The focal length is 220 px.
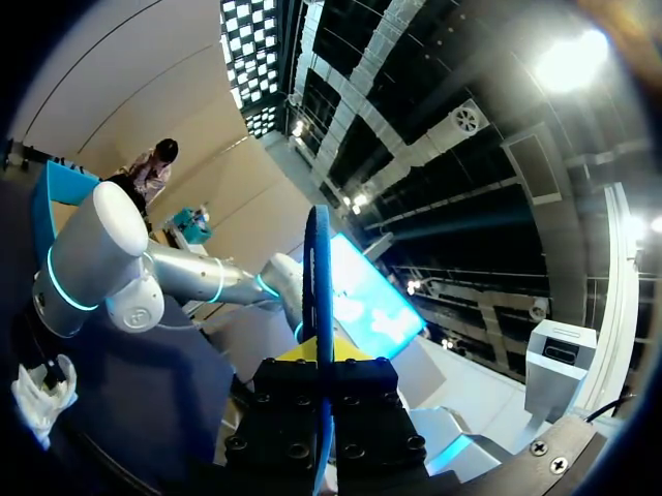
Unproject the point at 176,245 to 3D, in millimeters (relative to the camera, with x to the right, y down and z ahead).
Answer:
(-1366, -70, 1616)

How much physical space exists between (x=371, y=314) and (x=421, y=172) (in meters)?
4.99

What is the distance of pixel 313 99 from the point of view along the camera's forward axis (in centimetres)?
604.9

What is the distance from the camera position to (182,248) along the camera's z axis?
1.52 meters

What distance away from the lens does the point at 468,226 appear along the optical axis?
4869 mm

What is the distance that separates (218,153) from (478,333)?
885.1 cm

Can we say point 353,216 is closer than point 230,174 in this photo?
No

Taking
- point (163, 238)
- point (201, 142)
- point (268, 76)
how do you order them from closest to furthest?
point (163, 238) → point (201, 142) → point (268, 76)

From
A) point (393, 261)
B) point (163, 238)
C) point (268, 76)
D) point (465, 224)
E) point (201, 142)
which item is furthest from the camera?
point (393, 261)

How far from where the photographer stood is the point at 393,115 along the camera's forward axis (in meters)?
4.41

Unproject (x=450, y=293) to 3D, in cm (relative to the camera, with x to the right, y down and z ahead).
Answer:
(421.6, 141.7, 668.4)

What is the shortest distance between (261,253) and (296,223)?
476 mm

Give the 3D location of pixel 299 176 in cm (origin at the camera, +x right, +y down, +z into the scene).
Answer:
(-122.8, -320.4, 865.5)

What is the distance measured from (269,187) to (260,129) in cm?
735.7

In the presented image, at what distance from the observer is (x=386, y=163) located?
5.80 metres

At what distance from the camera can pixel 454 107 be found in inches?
121.30

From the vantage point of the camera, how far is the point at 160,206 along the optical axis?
2.04 m

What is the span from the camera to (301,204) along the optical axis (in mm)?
2303

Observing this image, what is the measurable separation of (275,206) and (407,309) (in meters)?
1.65

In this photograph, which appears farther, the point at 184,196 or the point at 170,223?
the point at 184,196

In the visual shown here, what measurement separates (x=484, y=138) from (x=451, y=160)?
43.78 inches

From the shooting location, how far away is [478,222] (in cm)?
451.4

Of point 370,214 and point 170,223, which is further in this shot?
point 370,214
